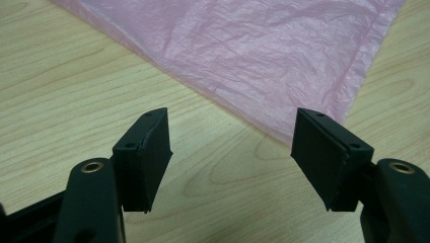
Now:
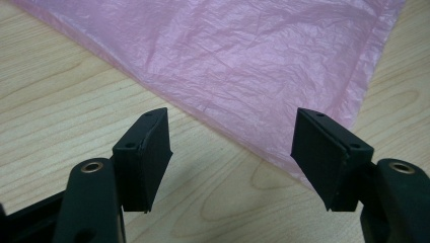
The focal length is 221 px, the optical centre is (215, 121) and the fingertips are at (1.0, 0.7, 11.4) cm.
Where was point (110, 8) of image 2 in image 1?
[131, 1]
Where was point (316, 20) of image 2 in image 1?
[320, 15]
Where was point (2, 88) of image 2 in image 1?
[35, 68]
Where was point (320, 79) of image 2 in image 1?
[322, 66]
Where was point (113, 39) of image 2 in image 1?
[133, 28]
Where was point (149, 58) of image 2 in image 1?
[166, 45]
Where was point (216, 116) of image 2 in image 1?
[225, 96]
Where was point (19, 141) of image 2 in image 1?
[50, 112]
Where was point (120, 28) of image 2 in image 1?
[139, 19]
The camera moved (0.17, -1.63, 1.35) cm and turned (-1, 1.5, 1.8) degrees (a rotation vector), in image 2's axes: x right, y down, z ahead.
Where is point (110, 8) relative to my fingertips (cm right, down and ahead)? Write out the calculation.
Match in image 1: (131, 1)
Lens distortion: small
Without the rotation = (131, 1) rotated by (1, -1.5, -1.8) degrees = (120, -3)
Disparity in y = -3 - 8 = -11 px
Pixels from centre = -3 - 121 = -124 px
Depth = (focal length × move down - pixels from centre × move ahead) / disparity = (221 × (-1.63) - (-124) × 1.35) / (-11) = (-360.23 - (-167.4)) / (-11) = -192.83 / (-11) = 17.5 cm
Right of the camera ≈ -8.4 cm
Down from the camera ≈ -9.1 cm
From the fingertips = (right, down, depth) - fingertips = (-8.4, -9.1, 17.5) - (1.0, 0.7, 11.4) = (-9.4, -9.8, 6.1) cm
Between the fingers? no
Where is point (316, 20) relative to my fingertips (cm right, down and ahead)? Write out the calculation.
Match in image 1: (320, 15)
Lens distortion: small
Without the rotation = (320, 15) rotated by (1, -1.5, -1.8) degrees = (310, 8)
Disparity in y = 8 - 20 = -12 px
Pixels from centre = 8 - 121 = -113 px
Depth = (focal length × move down - pixels from centre × move ahead) / disparity = (221 × (-1.63) - (-113) × 1.35) / (-12) = (-360.23 - (-152.55)) / (-12) = -207.68 / (-12) = 17.3 cm
Right of the camera ≈ 8.0 cm
Down from the camera ≈ -8.0 cm
From the fingertips = (right, down, depth) - fingertips = (8.0, -8.0, 17.3) - (1.0, 0.7, 11.4) = (7.0, -8.7, 5.9) cm
Between the fingers? no
